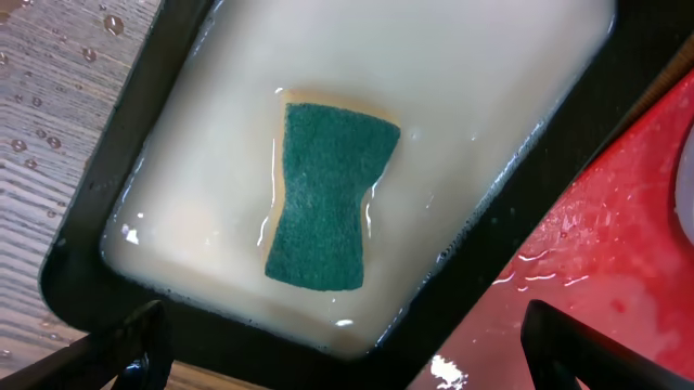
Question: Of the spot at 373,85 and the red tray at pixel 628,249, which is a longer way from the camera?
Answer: the red tray at pixel 628,249

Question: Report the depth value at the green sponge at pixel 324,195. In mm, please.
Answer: about 182mm

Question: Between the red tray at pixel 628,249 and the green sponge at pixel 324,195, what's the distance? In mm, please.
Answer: about 217mm

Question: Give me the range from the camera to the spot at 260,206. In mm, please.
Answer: about 186mm

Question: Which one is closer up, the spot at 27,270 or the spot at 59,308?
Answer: the spot at 59,308

